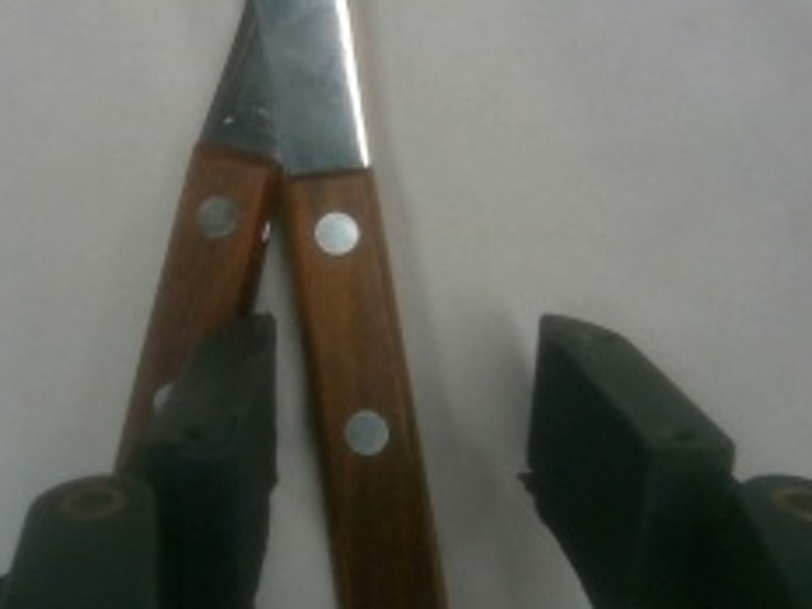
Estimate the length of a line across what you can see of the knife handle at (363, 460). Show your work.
Actual size: about 1.4 cm
Edge pixels: (323, 467), (423, 451)
Apparent size = sqrt((423 - 323)^2 + (467 - 451)^2) = 101 px
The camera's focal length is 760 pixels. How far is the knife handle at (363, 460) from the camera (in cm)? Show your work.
Distance from the camera = focal length * actual size / apparent size = 760 * 1.4 / 101 = 10.5 cm
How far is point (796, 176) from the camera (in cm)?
11.6
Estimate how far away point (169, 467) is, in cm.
6.8
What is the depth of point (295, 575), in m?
0.114
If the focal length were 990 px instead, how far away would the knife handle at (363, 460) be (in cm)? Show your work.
Distance from the camera = focal length * actual size / apparent size = 990 * 1.4 / 101 = 13.7 cm
